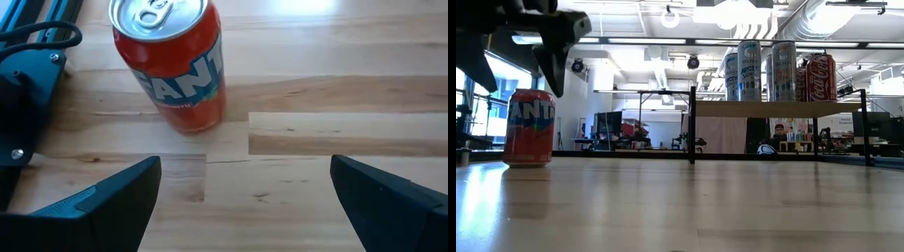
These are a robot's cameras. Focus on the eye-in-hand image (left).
depth of the orange Fanta can located at (x=171, y=63)
In centimeters, please. Roughly is fine. Don't use digits.
Thirteen centimetres.

What planar nudge makes the fingers point straight at the orange Fanta can located at (x=171, y=63) (centimeters)? Roughly is fine. Don't use digits.
Four centimetres to the left, then five centimetres up.

